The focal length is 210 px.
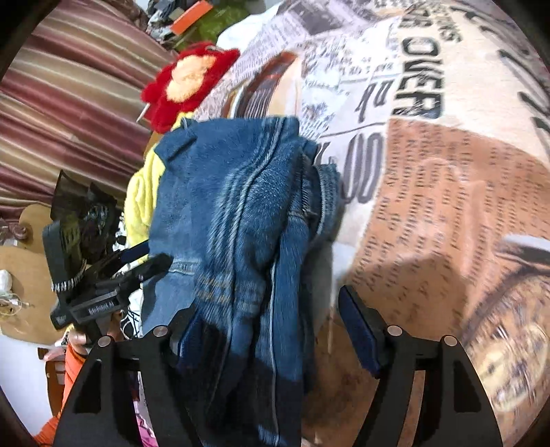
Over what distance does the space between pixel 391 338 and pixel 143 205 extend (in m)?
0.365

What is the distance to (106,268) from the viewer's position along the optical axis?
7.40 inches

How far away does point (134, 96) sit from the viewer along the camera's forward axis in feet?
3.442

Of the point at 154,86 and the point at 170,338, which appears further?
the point at 154,86

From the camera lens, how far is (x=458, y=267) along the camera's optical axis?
82mm

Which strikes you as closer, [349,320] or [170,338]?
[170,338]

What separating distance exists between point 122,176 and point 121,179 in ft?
0.093

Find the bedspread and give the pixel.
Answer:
(447, 189)

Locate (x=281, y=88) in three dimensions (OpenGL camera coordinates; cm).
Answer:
(0.5, 18.7, -23.1)

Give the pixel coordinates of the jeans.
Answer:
(241, 206)

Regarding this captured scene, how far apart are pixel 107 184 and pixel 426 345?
6.200 ft

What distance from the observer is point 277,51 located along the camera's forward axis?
0.920 feet

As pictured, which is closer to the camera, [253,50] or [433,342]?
[433,342]

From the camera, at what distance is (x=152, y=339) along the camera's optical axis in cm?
6.8

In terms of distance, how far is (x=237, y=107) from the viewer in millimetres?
250

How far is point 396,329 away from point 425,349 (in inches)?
0.70

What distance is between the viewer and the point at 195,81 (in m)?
0.373

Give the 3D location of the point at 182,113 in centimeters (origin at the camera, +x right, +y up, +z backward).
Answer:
(-20.7, 25.5, -37.1)

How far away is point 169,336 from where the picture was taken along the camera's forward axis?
0.236 feet
